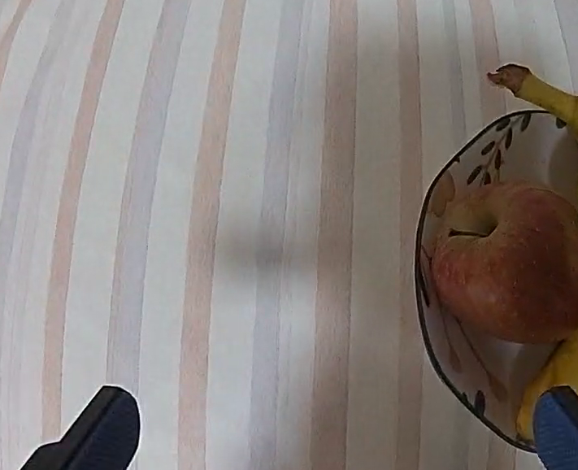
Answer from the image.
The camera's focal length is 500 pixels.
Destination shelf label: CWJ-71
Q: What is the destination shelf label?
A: The destination shelf label is CWJ-71.
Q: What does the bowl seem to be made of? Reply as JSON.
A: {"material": "ceramic"}
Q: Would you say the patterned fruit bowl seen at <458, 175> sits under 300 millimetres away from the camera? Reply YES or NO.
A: YES
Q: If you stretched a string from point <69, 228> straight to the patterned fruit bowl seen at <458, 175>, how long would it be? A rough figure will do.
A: around 199 millimetres
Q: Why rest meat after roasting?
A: Resting lets the juices settle back through the meat so less runs out when it is carved.
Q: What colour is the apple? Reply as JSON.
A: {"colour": "red"}
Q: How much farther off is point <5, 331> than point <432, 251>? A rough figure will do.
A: around 40 millimetres
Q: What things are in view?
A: There is an apple and what look like bananas in a patterned bowl, on a striped tablecloth, with two dark gripper tips at the bottom.
